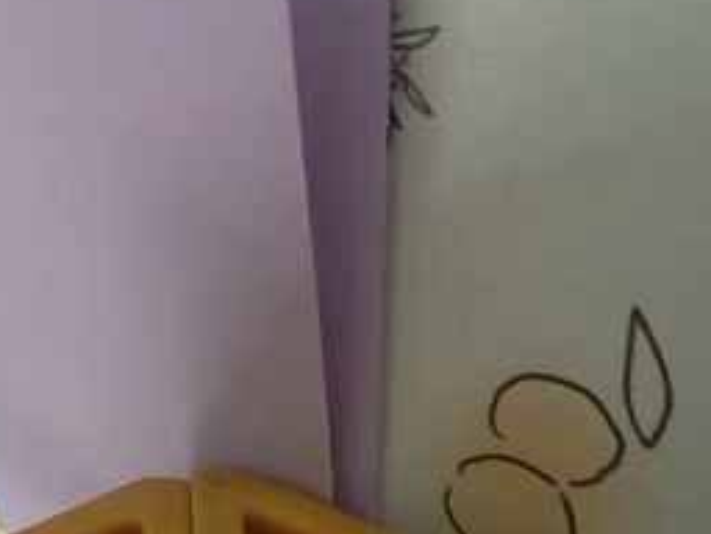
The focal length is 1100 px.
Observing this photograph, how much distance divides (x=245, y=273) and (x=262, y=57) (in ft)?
0.055

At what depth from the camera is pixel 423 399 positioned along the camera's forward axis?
8.4 cm

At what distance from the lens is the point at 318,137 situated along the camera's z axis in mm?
78

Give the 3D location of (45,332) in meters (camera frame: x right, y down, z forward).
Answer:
(-0.027, 0.006, 0.096)

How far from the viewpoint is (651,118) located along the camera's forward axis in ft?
0.230

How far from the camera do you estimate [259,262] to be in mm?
83

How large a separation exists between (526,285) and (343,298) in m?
0.013

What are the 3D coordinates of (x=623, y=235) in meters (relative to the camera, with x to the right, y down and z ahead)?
(0.017, -0.002, 0.073)

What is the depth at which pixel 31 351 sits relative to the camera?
9.7cm

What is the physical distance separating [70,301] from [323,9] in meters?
0.035

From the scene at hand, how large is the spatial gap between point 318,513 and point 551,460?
0.70 inches

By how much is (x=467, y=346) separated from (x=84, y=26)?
0.038 metres

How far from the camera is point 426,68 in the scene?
0.245ft

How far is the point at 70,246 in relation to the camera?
0.298 ft

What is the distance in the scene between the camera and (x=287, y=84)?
0.255 ft

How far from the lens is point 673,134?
0.070 metres

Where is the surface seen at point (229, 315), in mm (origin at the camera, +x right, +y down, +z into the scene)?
(-10, 4, 86)
